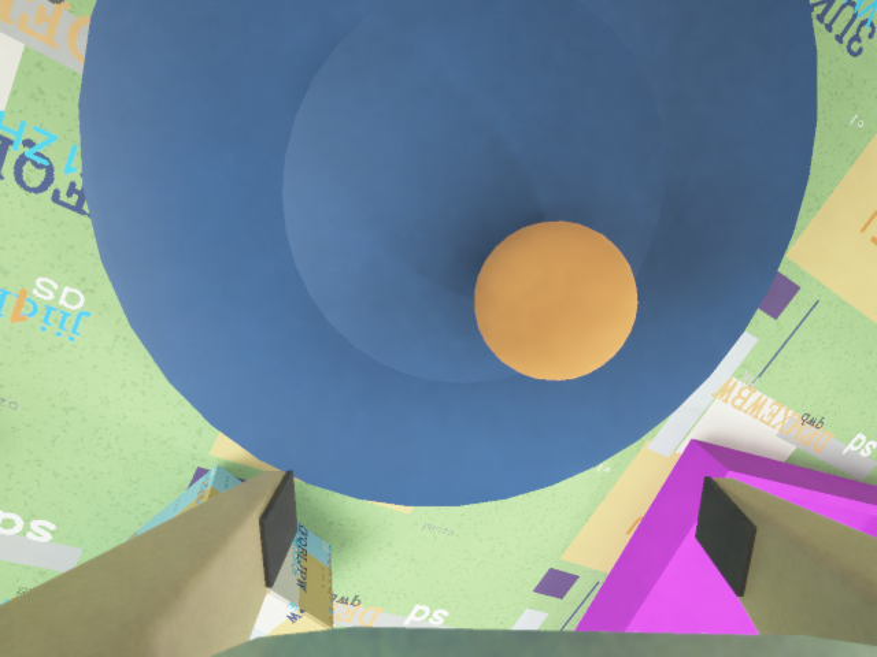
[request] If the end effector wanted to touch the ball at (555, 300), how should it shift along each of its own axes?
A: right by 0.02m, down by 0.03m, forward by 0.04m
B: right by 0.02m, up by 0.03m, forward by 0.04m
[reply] B
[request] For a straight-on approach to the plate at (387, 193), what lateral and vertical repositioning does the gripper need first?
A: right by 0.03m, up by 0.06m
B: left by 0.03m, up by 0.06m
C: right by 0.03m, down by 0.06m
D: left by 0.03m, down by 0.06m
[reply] B
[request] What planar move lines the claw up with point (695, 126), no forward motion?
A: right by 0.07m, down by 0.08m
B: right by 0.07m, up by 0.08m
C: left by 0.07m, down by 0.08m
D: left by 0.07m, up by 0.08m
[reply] B
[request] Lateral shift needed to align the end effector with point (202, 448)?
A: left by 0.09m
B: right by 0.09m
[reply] A
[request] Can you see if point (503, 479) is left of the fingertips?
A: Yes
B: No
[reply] B
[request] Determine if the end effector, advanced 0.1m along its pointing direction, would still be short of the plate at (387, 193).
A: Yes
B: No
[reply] B
